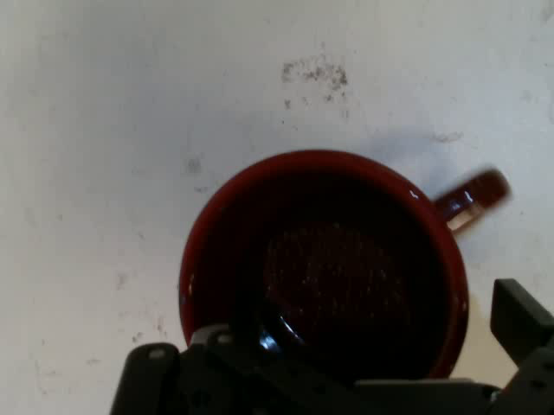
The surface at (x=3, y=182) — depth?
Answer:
322 millimetres
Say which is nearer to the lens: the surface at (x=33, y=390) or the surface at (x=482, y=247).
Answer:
the surface at (x=482, y=247)
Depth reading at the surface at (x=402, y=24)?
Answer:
266 millimetres
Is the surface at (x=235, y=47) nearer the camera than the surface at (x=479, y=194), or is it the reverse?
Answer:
the surface at (x=479, y=194)
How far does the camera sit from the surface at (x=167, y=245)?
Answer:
293 millimetres
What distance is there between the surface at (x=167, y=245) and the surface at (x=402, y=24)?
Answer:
170 millimetres
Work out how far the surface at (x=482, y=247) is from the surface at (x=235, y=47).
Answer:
165 millimetres
